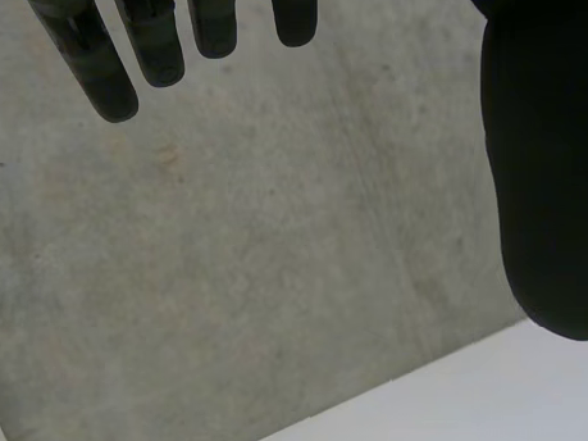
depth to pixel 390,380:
28.6 inches
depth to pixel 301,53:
27.2 inches
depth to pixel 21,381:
25.7 inches
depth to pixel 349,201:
28.0 inches
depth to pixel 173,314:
26.7 inches
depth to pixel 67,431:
26.1 inches
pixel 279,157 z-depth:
27.3 inches
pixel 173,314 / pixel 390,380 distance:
12.7 inches
